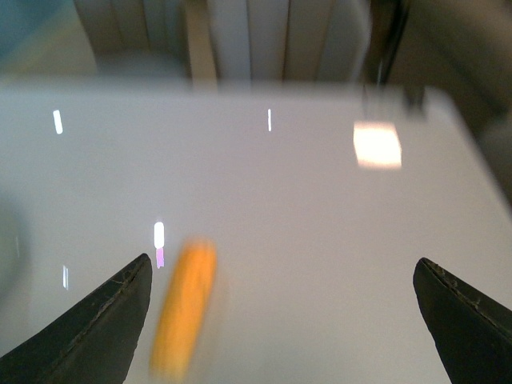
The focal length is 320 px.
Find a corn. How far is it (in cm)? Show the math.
Pixel: (185, 307)
Endpoints: (164, 303), (204, 315)
Apparent span = √((204 - 164)² + (315 - 303)²) = 42 px
Actual span ≈ 4.7 cm
Depth = focal length × actual span / apparent span = 320 × 4.7 / 42 = 35.8 cm
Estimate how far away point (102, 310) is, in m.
0.074
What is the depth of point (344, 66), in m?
0.940
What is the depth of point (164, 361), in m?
0.317
